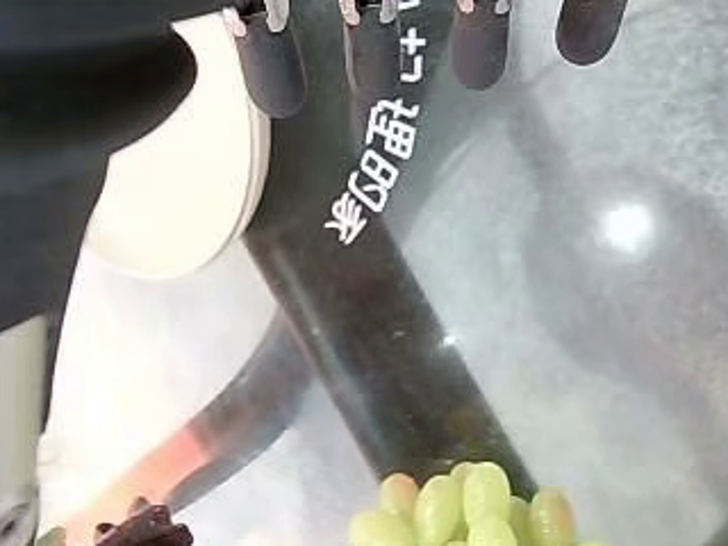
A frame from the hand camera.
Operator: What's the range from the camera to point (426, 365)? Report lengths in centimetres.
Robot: Point (426, 365) sits about 34.5 centimetres away.
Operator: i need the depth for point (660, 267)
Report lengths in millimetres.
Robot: Around 260 millimetres.
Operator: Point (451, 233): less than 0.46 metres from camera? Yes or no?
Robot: yes
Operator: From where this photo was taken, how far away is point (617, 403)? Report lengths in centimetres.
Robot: Maybe 28.9 centimetres.
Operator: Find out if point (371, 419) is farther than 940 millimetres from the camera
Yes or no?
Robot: no
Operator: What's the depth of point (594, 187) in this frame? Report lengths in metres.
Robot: I'd estimate 0.266 metres.
